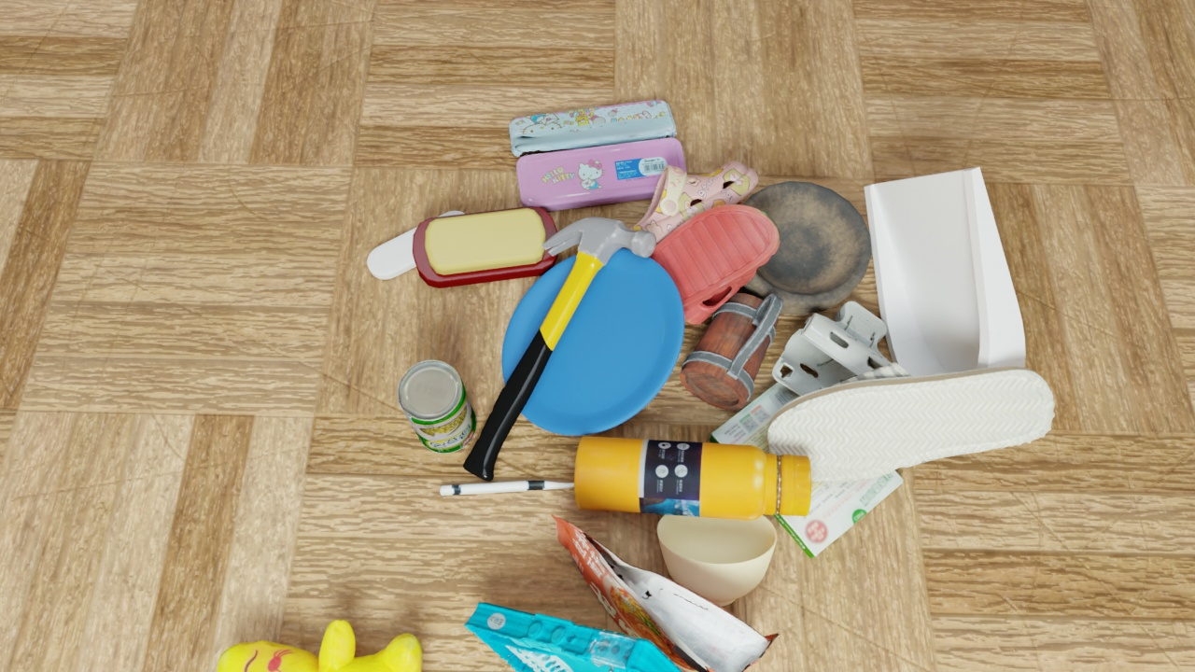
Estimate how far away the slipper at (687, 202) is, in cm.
101.8
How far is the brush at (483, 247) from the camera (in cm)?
101.7
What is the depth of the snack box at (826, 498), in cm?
93.7
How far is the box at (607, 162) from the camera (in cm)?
108.8
